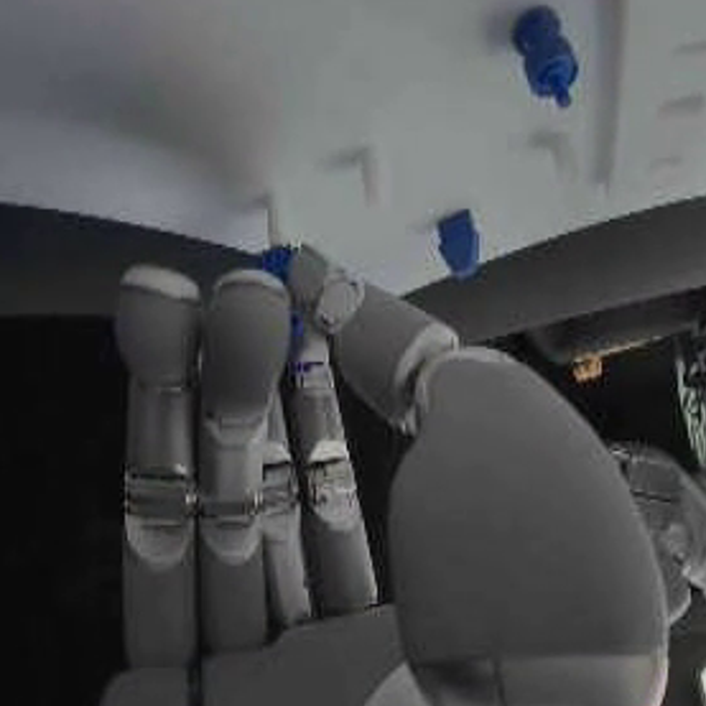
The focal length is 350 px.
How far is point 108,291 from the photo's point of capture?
6.67 inches

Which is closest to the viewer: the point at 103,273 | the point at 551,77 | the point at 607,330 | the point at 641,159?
the point at 551,77

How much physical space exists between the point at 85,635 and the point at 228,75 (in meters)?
0.499

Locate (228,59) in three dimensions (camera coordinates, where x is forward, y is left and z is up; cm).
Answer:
(7.4, 3.2, 6.0)

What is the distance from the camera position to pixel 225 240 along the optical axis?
0.151 m

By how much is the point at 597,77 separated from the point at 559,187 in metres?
0.070

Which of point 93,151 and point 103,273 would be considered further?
point 103,273

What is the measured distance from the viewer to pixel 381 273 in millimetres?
227

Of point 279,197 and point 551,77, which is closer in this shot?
point 551,77

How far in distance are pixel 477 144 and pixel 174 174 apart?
0.356 ft

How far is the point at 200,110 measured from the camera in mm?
85

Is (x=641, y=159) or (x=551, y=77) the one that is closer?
(x=551, y=77)

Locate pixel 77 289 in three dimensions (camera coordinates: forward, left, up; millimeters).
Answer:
(156, 151, 33)

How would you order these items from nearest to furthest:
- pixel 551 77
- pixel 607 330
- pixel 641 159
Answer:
pixel 551 77 → pixel 641 159 → pixel 607 330

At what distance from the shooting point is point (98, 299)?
0.173 metres

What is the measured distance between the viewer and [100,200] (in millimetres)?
101

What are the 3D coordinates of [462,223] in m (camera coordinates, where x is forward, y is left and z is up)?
(0.164, -0.054, 0.053)

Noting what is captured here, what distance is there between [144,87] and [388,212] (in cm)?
11.2

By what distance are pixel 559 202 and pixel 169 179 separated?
18.3 cm

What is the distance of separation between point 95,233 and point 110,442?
36.7 cm

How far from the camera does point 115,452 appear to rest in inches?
15.41

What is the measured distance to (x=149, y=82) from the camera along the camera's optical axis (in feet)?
0.234

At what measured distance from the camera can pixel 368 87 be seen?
0.300 ft
